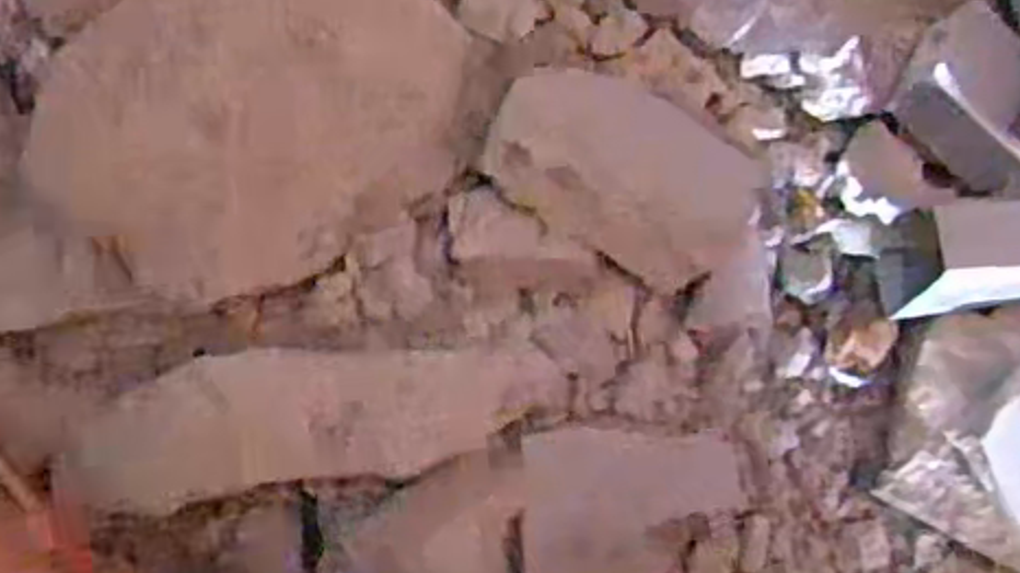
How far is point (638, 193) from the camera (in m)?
0.562
